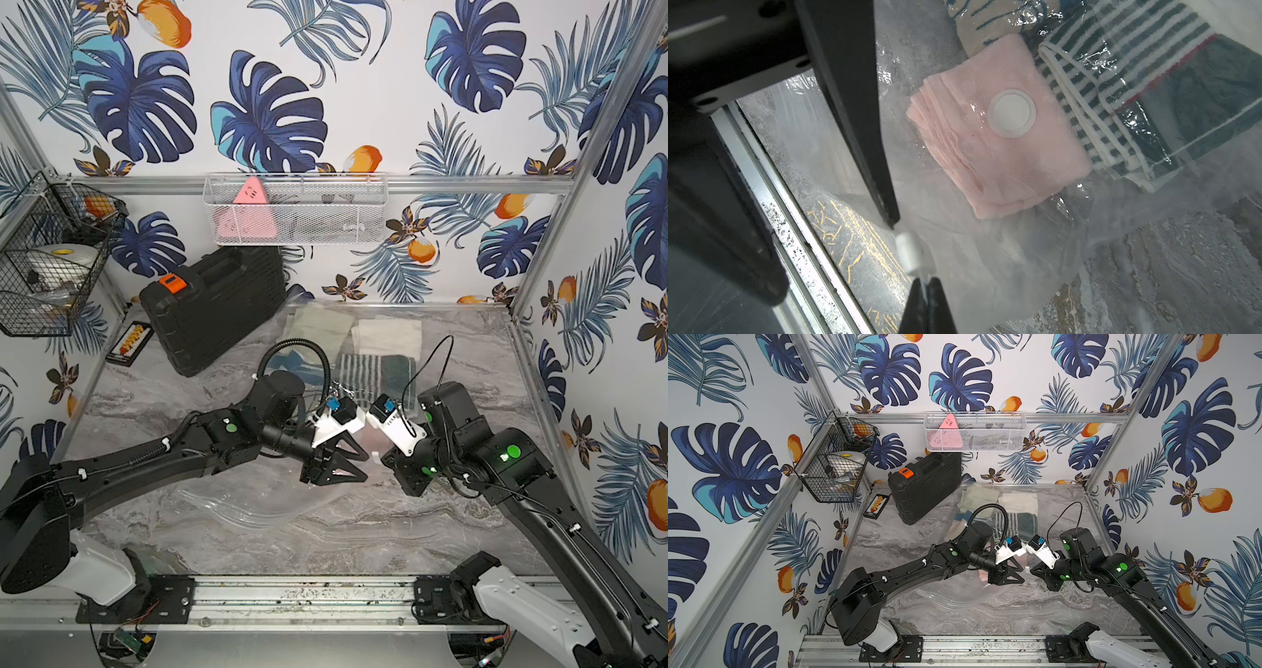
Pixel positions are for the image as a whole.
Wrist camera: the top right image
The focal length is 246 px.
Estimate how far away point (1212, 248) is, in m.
0.28
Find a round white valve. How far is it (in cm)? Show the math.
Position in the image: (1011, 114)
Opposite edges: (994, 131), (1029, 96)
Apparent span = √((1029 - 994)² + (131 - 96)²) = 49 px
Actual span ≈ 5.5 cm
Depth = focal length × actual span / apparent span = 246 × 5.5 / 49 = 27.6 cm
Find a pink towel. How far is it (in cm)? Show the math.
Position in the image: (998, 151)
Opposite edges: (958, 66), (1035, 204)
Apparent span = √((1035 - 958)² + (204 - 66)²) = 158 px
Actual span ≈ 18.0 cm
Depth = focal length × actual span / apparent span = 246 × 18.0 / 158 = 28.0 cm
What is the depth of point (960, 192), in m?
0.31
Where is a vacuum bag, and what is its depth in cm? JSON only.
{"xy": [1005, 261], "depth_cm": 29.2}
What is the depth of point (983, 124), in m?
0.29
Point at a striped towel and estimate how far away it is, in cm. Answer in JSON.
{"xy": [1138, 90], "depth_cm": 30.3}
